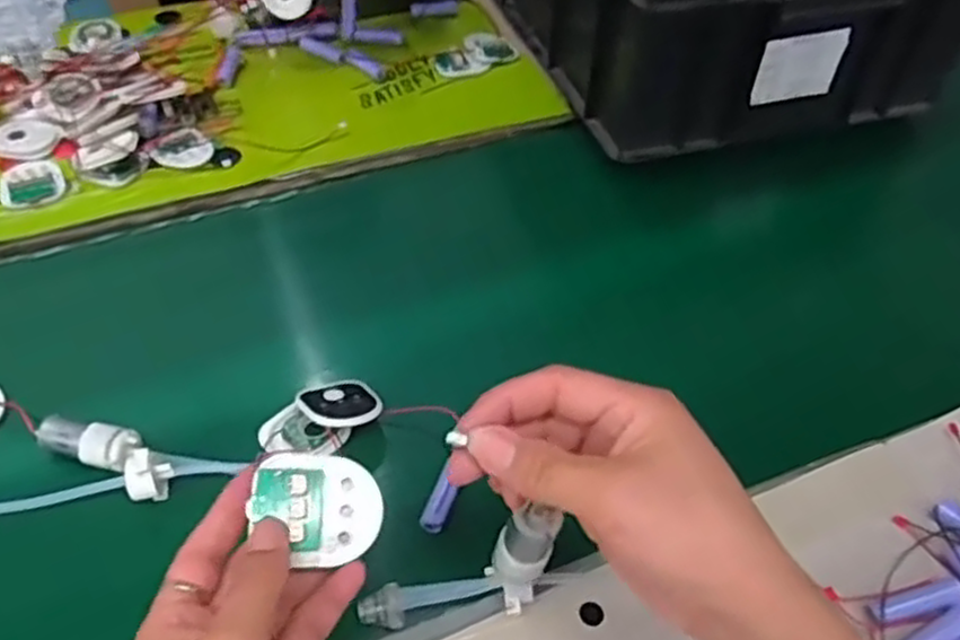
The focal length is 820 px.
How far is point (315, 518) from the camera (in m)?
0.355
